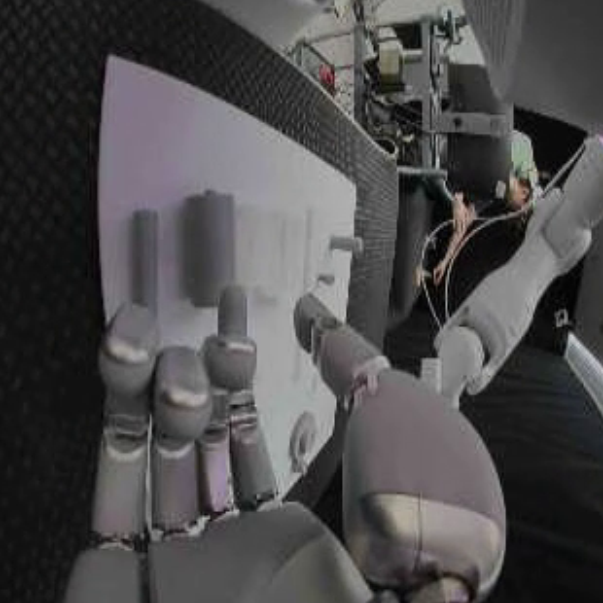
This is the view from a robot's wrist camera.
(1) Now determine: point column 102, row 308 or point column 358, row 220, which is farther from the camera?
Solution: point column 358, row 220
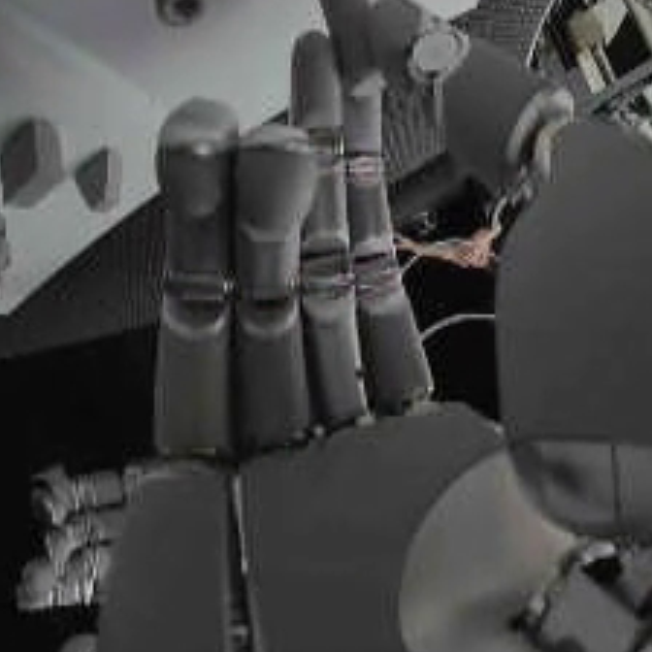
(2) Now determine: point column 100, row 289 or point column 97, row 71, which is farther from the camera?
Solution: point column 100, row 289
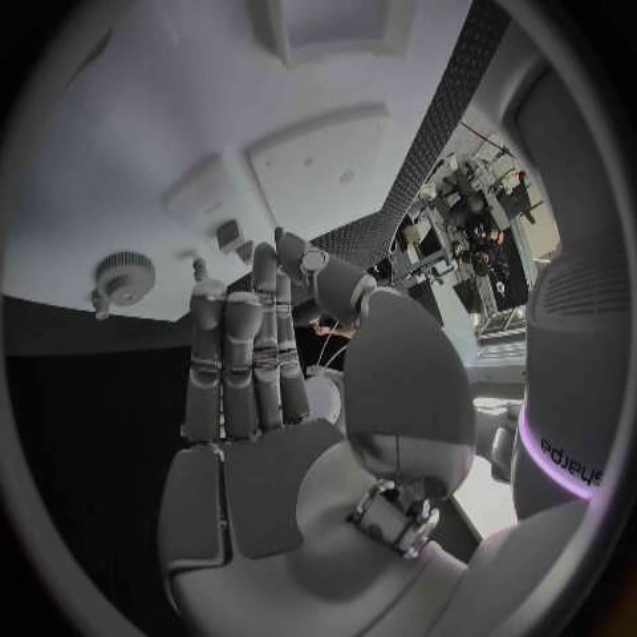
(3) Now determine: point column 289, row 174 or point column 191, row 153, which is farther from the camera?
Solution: point column 289, row 174
